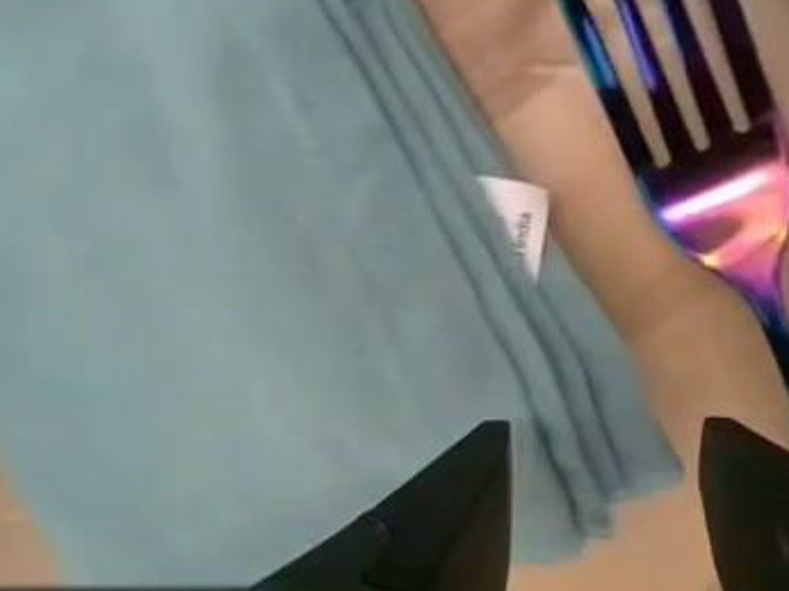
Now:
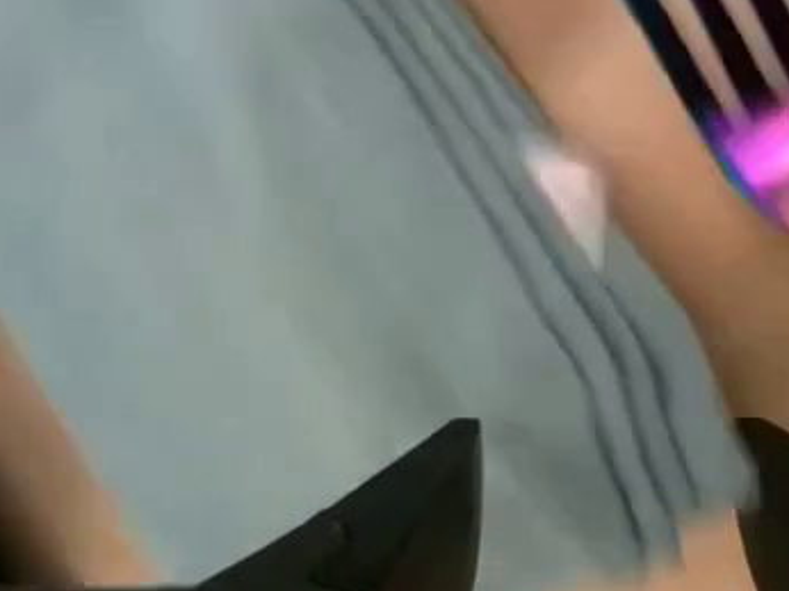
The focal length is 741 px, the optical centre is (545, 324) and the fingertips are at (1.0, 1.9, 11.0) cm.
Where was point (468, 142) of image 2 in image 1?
[431, 160]
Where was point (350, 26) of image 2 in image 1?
[321, 30]
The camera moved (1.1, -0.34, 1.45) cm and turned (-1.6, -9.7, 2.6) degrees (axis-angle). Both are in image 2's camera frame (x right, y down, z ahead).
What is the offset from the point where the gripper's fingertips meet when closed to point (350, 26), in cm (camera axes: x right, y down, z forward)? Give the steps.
Same point in image 1: (321, 30)
Lens distortion: small
Without the rotation = (321, 30) rotated by (1.6, 9.7, -2.6) degrees = (438, 25)
Disparity in x = 438 − 350 = 88 px
Pixels from centre = 438 − 545 = -107 px
Depth = (focal length × move right − pixels from centre × move ahead) / disparity = (741 × 1.1 − (-107) × 1.45) / 88 = (815.1 − (-155.15)) / 88 = 970.25 / 88 = 11.0 cm
Right of the camera = (x − centre x) × depth / focal length = (350 − 545) × 11.0 / 741 = -2.9 cm
Down from the camera = (y − centre y) × depth / focal length = (26 − 324) × 11.0 / 741 = -4.4 cm
Offset = (right, down, depth) − fingertips = (-2.9, -4.4, 11.0) − (1.0, 1.9, 11.0) = (-3.9, -6.3, 0.0) cm
Is that point where the fingertips would close? no
